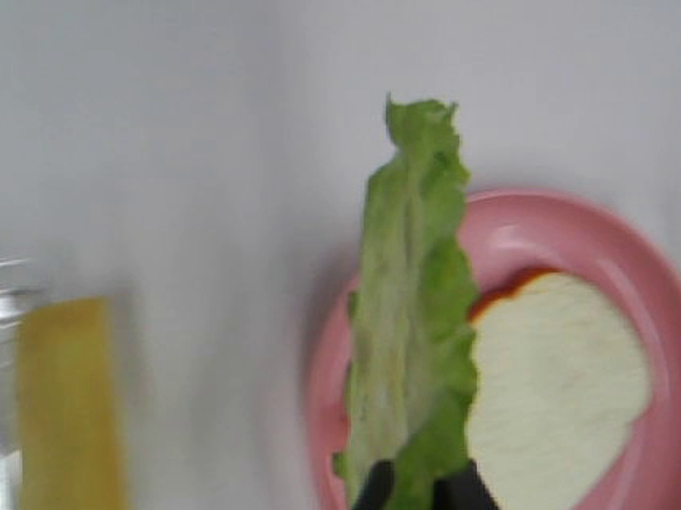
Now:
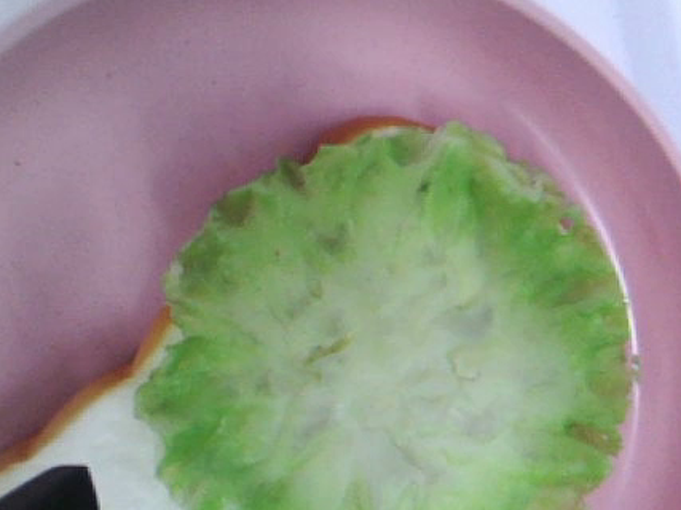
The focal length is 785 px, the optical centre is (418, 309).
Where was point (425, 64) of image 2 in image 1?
[571, 244]
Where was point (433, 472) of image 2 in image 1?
[564, 443]
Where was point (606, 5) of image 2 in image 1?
[659, 222]
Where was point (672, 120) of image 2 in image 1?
out of view
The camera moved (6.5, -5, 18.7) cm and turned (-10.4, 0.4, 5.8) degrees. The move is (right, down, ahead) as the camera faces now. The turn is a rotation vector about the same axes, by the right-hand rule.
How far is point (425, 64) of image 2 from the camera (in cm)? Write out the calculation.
Match in image 1: (571, 244)
Lens distortion: small
Without the rotation = (571, 244) rotated by (10.4, -0.4, -5.8) degrees = (555, 81)
Disparity in x = 555 - 425 = 130 px
Pixels from centre = 555 - 418 = 137 px
Depth = (focal length * move right - pixels from centre * move ahead) / disparity = (785 * 6.5 - 137 * 18.7) / 130 = (5102.5 - 2561.9) / 130 = 2540.6 / 130 = 19.5 cm
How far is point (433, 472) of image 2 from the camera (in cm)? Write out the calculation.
Match in image 1: (564, 443)
Lens distortion: small
Without the rotation = (564, 443) rotated by (10.4, -0.4, -5.8) degrees = (562, 285)
Disparity in y = 285 - 472 = -187 px
Pixels from centre = 285 - 309 = -24 px
Depth = (focal length * move down - pixels from centre * move ahead) / disparity = (785 * (-5) - (-24) * 18.7) / (-187) = (-3925 - (-448.8)) / (-187) = -3476.2 / (-187) = 18.6 cm
